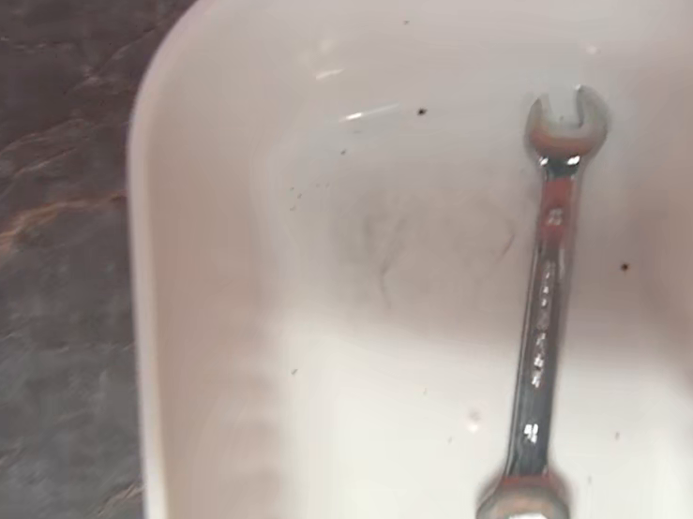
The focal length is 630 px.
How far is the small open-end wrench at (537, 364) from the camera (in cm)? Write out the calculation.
Real span ≈ 12.4 cm
Edge pixels: (523, 516), (560, 122)
Span in pixels = sqrt((560 - 523)^2 + (516 - 122)^2) = 396 px
Distance = focal length * real span / span in pixels = 630 * 12.4 / 396 = 19.7 cm
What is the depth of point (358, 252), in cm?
22.7
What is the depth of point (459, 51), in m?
0.210
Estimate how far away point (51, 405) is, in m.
0.241
